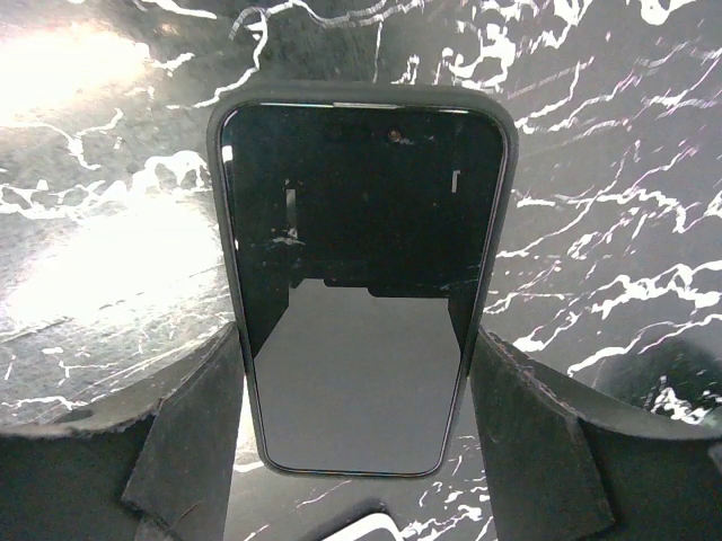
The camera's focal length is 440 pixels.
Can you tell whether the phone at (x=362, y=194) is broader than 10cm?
No
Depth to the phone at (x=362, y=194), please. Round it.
11cm
